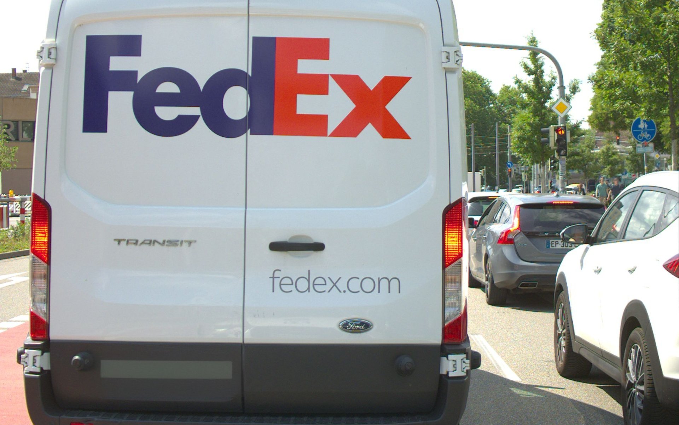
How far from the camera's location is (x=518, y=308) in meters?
15.5

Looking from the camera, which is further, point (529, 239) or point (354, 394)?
point (529, 239)

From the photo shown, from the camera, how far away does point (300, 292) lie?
5.17 metres

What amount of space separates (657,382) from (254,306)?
8.55 feet

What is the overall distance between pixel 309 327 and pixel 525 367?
18.5 feet

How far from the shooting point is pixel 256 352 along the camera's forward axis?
513 cm

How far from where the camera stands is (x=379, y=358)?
509cm

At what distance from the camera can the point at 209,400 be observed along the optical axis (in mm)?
5085

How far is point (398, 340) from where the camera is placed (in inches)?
203

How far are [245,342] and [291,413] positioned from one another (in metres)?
0.35

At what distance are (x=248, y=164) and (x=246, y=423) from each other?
1.09 metres

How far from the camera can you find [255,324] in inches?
202

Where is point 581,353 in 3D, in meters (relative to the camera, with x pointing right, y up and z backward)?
(1.92, -1.14, -9.53)

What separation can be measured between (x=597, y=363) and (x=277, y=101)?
4.75 meters

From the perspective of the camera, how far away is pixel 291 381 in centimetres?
511

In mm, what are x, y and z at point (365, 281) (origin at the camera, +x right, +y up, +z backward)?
(119, -311, -5154)

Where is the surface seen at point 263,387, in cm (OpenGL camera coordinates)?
(-31, -75, -507)

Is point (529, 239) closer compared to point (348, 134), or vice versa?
point (348, 134)

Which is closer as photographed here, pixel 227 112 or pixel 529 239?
pixel 227 112

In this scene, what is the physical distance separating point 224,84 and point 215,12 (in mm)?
310

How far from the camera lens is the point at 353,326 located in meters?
5.12
